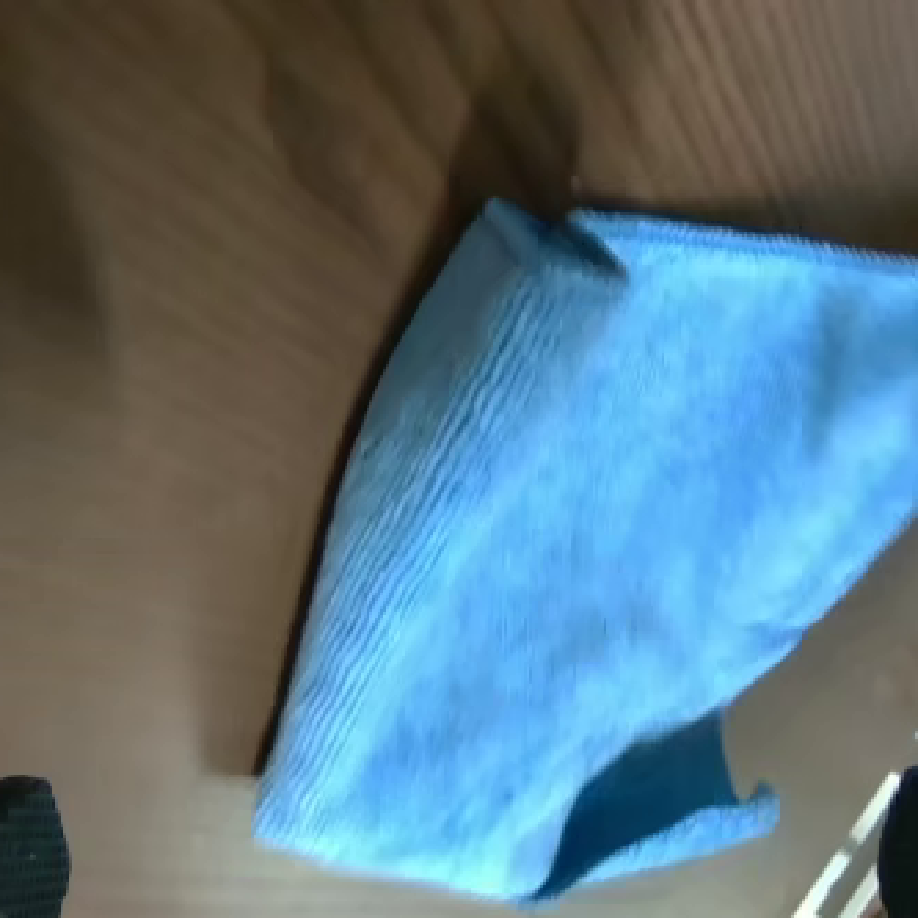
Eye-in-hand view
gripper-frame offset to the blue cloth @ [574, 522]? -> right by 3.2 cm / down by 3.9 cm / forward by 14.1 cm
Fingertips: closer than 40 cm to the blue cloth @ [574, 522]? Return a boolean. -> true
